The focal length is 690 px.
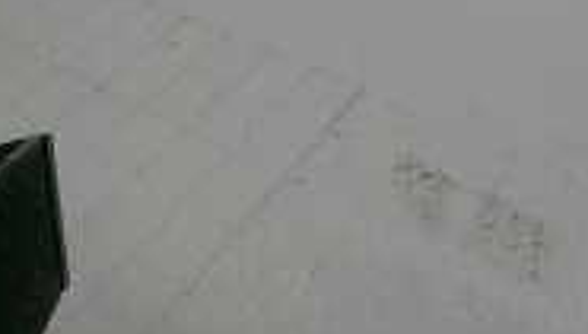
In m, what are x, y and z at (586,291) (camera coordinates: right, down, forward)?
(0.075, 0.032, 0.181)

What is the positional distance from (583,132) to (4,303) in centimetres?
18.8

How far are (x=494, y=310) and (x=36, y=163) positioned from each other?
12.5 centimetres

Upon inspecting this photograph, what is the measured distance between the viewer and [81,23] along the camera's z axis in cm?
26.4

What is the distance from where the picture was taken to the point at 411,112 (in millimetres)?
227

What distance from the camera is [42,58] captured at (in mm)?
250

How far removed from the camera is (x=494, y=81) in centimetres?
23.7

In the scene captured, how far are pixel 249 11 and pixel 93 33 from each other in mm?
60

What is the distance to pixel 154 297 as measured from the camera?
0.593ft

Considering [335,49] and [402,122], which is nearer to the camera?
[402,122]

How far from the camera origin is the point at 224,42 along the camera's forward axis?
0.253 metres

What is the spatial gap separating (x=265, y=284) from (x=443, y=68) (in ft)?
0.347

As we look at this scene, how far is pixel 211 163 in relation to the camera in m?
0.213

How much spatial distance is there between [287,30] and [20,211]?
183 millimetres

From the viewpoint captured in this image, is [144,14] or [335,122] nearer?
[335,122]

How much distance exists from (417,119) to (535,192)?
0.043 meters

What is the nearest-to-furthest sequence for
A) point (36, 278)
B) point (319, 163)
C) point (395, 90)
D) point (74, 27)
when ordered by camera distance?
point (36, 278) → point (319, 163) → point (395, 90) → point (74, 27)

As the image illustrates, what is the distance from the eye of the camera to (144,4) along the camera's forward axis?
0.272 m

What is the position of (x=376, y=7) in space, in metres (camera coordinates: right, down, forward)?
(0.032, -0.062, 0.267)

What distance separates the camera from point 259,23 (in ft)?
0.857

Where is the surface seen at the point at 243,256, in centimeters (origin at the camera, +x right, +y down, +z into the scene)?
(-1.4, 2.4, 18.9)

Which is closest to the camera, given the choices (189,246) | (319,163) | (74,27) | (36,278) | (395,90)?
(36,278)

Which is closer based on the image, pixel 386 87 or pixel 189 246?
pixel 189 246
